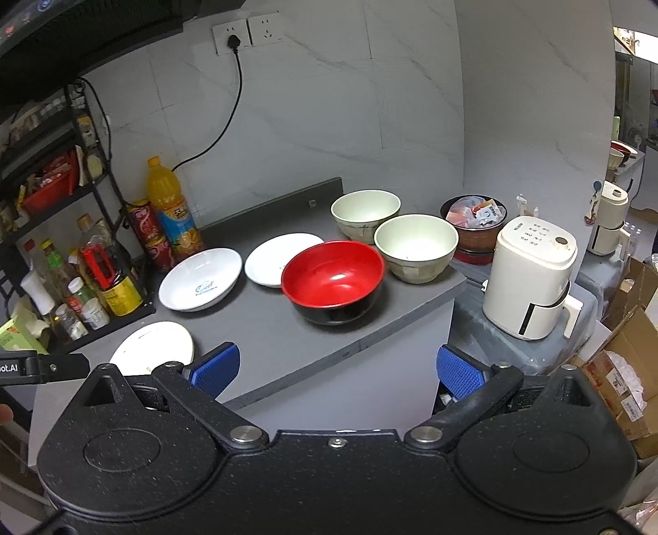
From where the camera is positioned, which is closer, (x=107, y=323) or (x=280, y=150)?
(x=107, y=323)

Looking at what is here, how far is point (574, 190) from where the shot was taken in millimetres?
653

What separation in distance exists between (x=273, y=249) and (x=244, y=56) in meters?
0.466

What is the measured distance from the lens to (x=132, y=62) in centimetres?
43.3

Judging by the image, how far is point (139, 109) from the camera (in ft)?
1.655

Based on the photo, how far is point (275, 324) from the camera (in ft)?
1.596

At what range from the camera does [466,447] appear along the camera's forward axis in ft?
0.161

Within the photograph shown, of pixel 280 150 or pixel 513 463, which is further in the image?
pixel 280 150

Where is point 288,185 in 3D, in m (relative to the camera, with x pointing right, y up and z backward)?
(-0.133, 0.232, -0.776)

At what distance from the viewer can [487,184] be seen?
3.156 feet

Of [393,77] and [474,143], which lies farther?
[474,143]

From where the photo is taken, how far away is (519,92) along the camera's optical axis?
67.4 centimetres

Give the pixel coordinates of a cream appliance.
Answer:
(531, 280)

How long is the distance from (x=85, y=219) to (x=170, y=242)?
22.7cm

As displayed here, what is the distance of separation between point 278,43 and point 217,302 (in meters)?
0.610

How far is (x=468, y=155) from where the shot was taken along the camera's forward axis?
0.987m

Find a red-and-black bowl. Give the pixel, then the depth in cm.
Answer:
(334, 281), 51.3 cm

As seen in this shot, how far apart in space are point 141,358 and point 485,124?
1.144 meters

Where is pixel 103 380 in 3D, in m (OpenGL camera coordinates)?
(-0.072, -0.033, -0.068)
